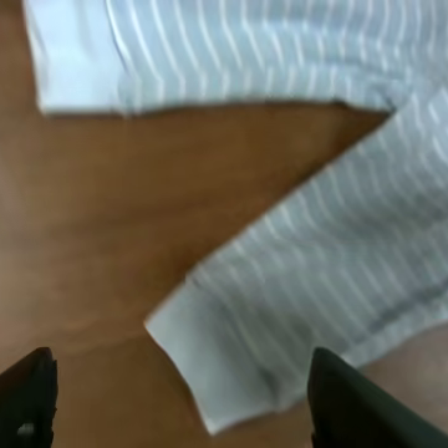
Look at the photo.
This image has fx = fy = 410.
Question: What's the distance between the gripper's fingertips and the pale striped garment at (447,203)?
Answer: 18.6 cm

